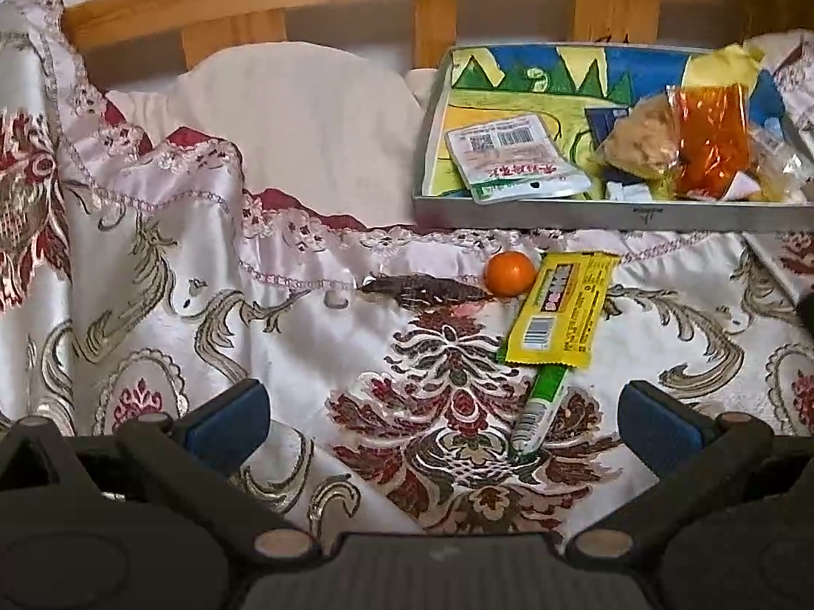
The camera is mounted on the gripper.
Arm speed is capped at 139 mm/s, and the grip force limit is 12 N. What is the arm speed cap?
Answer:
139 mm/s
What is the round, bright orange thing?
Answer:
A small orange citrus-like fruit
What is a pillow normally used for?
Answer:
It supports the head while someone rests or sleeps.
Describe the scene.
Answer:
Several small items lie on a shiny, patterned cloth, next to an open shallow box holding more packets. A cream cushion and wooden slats are behind them. The gripper's dark arms with blue pads reach in from the bottom.
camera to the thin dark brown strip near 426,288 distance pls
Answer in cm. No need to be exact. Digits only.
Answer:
37
